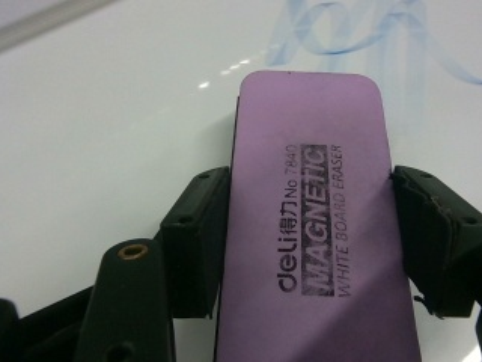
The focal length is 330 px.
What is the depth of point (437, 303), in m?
0.071
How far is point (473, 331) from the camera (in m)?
0.109
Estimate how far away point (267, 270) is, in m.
0.079
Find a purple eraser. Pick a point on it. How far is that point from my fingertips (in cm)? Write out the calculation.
Where the fingertips would meet: pixel (308, 203), depth: about 11.4 cm
Purple eraser: pixel (317, 305), depth: about 7.6 cm
Forward = object depth - fingertip depth = 7.6 - 11.4 = -3.8 cm
Right of the fingertips: about -0.1 cm
Down from the fingertips: about 2.1 cm
Distance = sqrt(forward^2 + right^2 + down^2) = sqrt((-3.8)^2 + (-0.1)^2 + 2.1^2) = 4.3 cm
